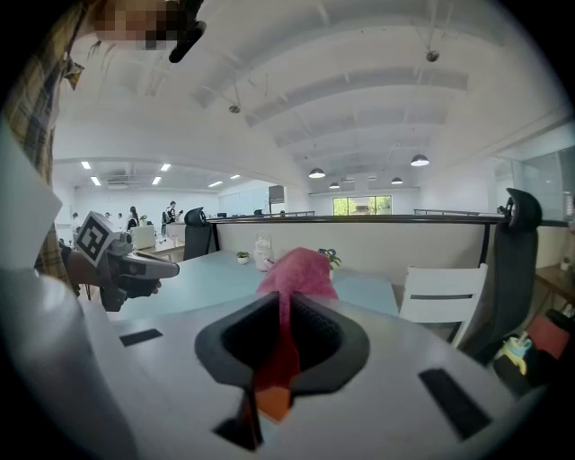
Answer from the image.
how far pixel x=229, y=208 from the cloth at x=296, y=278
Options: 10.59 meters | 6.25 meters | 3.68 meters
6.25 meters
how far away is the cloth at x=296, y=278 from the camera in this shot
Options: 0.11 meters | 0.41 meters | 0.21 meters
0.11 meters
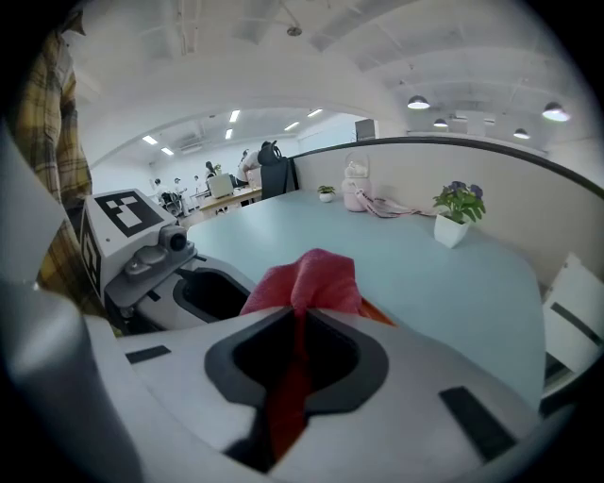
how far the cloth at x=311, y=279 from pixel x=352, y=227
Options: 0.32 meters | 0.54 meters | 1.53 meters | 0.91 meters
0.32 meters
how far away is the cloth at x=311, y=279 from the camera in this shot
Options: 0.12 meters | 0.05 meters
0.12 meters
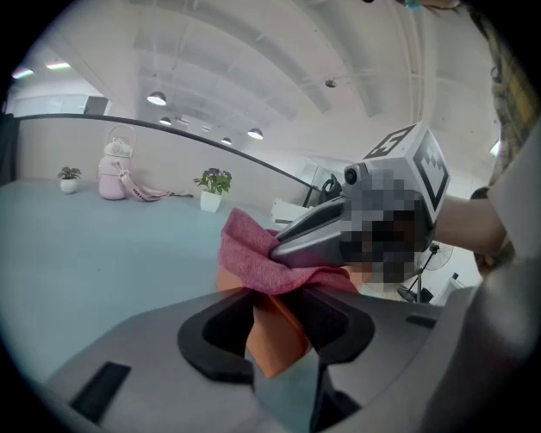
how far pixel x=249, y=202 from pixel x=339, y=133
Options: 0.90 meters | 0.45 meters | 1.80 meters | 3.59 meters
3.59 meters
how far away is pixel x=308, y=189 from the camera in this shot
Options: 0.29 meters | 1.04 meters | 0.68 meters | 0.44 meters
1.04 meters
